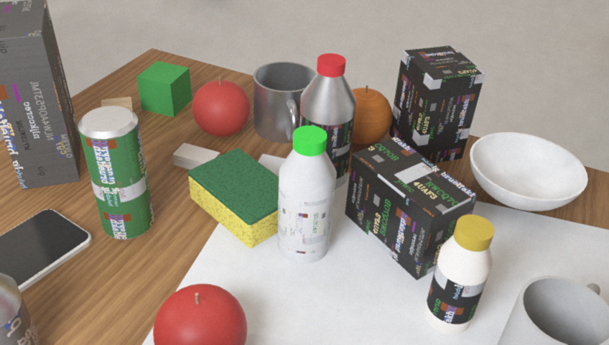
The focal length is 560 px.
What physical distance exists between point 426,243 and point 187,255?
238 mm

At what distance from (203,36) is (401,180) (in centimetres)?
247.5

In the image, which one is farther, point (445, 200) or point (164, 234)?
point (164, 234)

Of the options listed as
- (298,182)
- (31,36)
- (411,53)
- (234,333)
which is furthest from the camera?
(411,53)

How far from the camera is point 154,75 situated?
74.9cm

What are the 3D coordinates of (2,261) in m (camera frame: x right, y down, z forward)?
(-0.291, 0.086, 0.536)

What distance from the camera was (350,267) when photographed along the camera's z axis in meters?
0.559

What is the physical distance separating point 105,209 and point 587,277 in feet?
1.600

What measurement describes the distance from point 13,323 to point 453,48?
0.555m

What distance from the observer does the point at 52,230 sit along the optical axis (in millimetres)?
572

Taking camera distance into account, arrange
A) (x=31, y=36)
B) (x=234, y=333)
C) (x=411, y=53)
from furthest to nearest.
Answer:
1. (x=411, y=53)
2. (x=31, y=36)
3. (x=234, y=333)

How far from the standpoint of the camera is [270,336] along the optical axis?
0.491 metres

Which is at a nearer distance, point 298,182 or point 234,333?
point 234,333

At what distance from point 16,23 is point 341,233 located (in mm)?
393

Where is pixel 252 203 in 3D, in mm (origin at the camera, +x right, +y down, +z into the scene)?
(-53, 32, 569)

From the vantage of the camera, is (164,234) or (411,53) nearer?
(164,234)

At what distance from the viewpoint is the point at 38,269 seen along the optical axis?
529 mm

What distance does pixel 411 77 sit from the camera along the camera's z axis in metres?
0.669

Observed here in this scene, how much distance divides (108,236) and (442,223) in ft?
1.111

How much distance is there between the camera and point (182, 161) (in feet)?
2.198

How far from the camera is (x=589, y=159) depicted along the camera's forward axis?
2120 mm

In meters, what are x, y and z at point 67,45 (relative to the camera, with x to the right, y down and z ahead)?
(-1.142, -0.612, 2.682)

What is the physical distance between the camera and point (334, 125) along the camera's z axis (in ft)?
1.957
